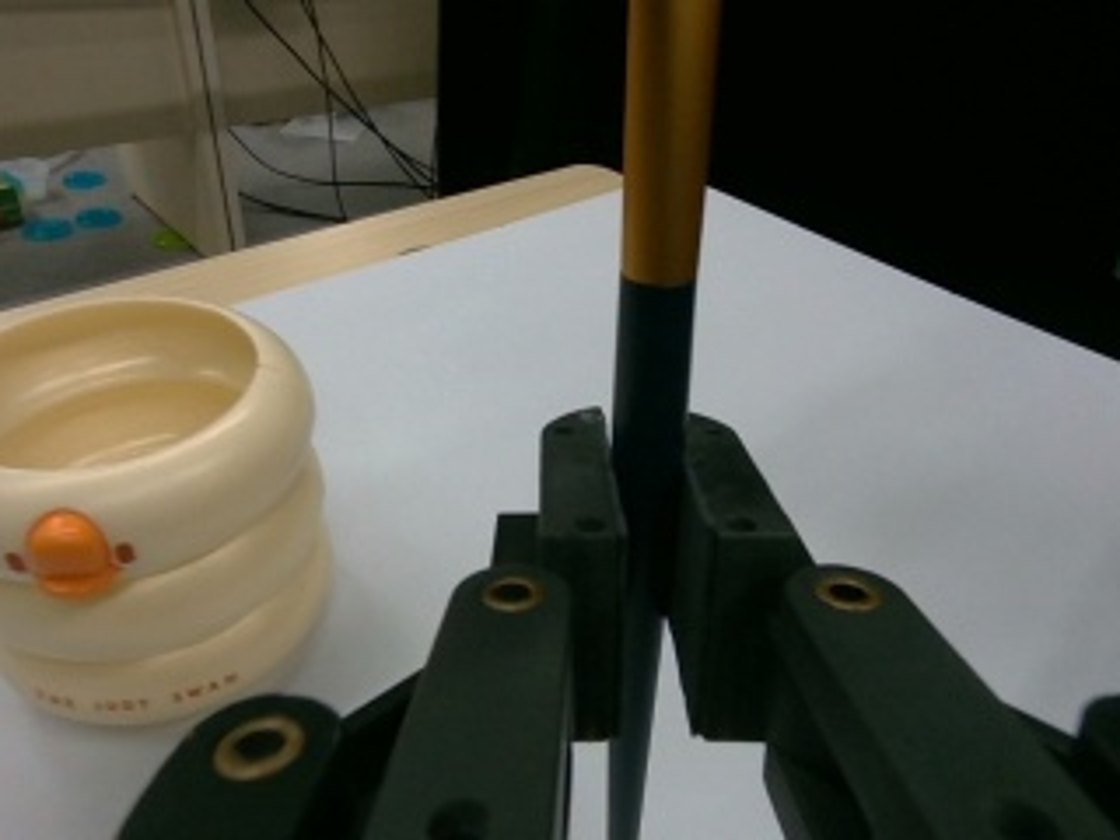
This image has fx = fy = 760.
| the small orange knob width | 1.9 cm. |
